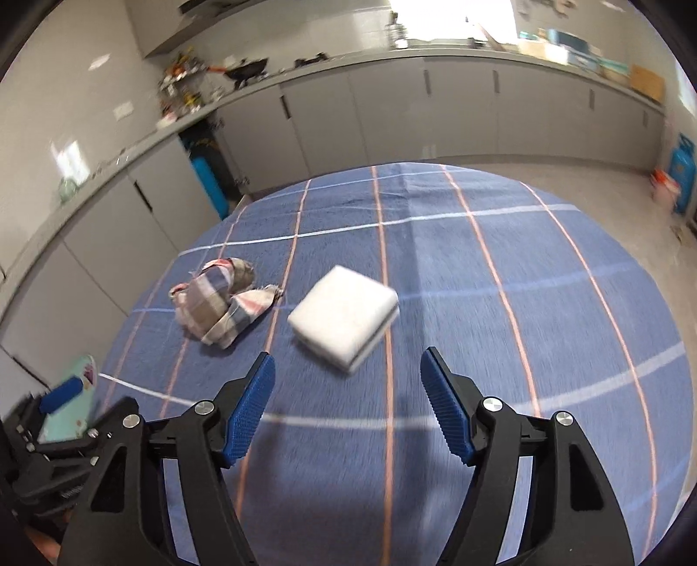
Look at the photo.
Between the white sponge at <344, 318> and the blue checked table at <479, 270>, the object deeper in the scene is the blue checked table.
Between point <205, 198> and the crumpled rag at <218, 300>, the object deeper in the scene is point <205, 198>.
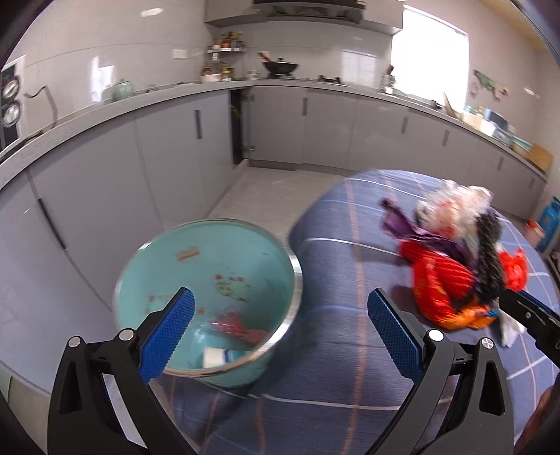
Between point <230, 156> and the teal bowl at <207, 298>, the object deeper in the scene is point <230, 156>.
Between point <333, 190> and point <390, 366>, the object deeper in the scene is point <333, 190>.
